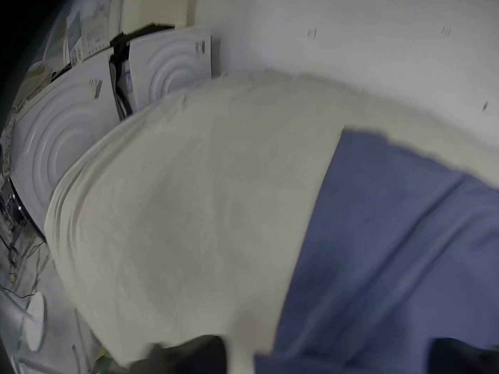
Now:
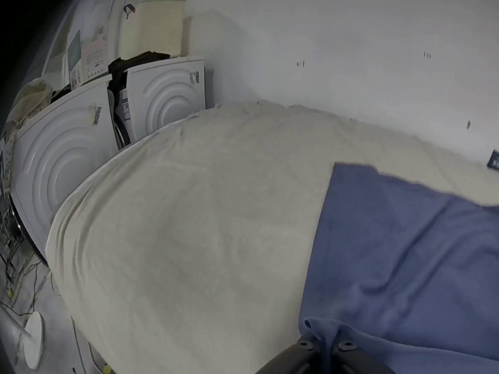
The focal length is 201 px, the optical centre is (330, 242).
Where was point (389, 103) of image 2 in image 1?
[403, 77]
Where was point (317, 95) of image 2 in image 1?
[328, 65]
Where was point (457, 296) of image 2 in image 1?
[467, 277]
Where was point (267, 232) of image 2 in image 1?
[265, 194]
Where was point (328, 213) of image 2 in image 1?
[333, 177]
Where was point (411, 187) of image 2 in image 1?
[423, 159]
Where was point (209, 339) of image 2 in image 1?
[193, 308]
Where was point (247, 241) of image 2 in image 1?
[242, 203]
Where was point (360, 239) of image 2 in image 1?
[367, 206]
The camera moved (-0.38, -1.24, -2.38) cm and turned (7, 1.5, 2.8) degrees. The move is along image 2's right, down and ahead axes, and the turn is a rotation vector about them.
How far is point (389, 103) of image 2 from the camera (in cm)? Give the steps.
Match in image 1: (403, 77)
Lens distortion: too large to triangulate
Depth by eye ≈ 87.0 cm
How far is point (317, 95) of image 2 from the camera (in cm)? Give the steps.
Match in image 1: (328, 65)
Lens distortion: too large to triangulate
Depth by eye ≈ 92.0 cm
